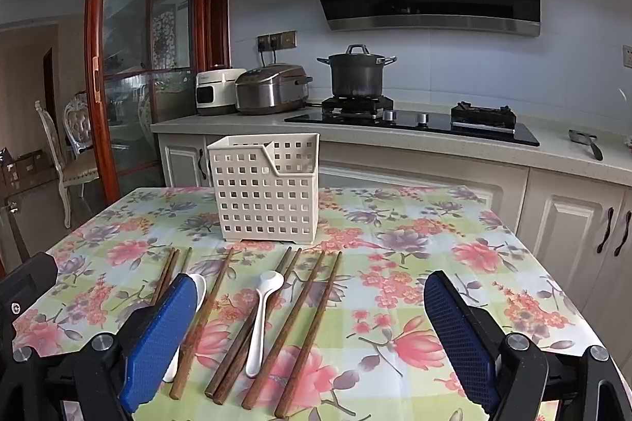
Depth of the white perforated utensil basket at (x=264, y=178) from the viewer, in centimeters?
42.7cm
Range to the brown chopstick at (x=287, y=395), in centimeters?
21.8cm
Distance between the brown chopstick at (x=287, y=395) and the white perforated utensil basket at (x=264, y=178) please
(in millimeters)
282mm
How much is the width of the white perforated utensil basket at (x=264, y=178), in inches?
5.8in
